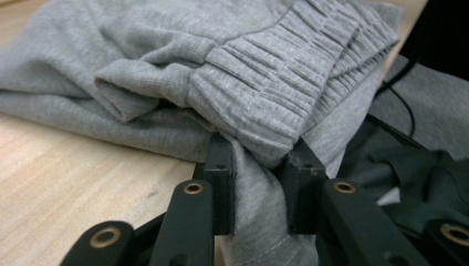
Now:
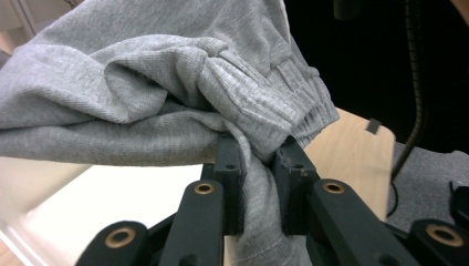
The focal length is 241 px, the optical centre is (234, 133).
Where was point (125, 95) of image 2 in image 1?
moved
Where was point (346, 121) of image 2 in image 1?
out of view
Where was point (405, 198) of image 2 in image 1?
[422, 132]
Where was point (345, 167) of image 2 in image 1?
out of view
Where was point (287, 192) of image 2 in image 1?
on the gripper
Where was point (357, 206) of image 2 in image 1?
on the gripper
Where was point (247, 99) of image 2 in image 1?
moved
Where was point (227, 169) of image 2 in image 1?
on the gripper
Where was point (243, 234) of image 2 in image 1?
moved
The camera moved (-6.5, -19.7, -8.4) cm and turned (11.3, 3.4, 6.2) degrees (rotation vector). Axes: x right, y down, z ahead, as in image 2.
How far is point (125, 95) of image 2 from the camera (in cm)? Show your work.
Same point in image 1: it moved, so can't triangulate
Depth ≈ 9.6 cm
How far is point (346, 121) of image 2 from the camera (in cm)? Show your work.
Same point in image 1: out of view, so can't triangulate
Depth ≈ 48.2 cm
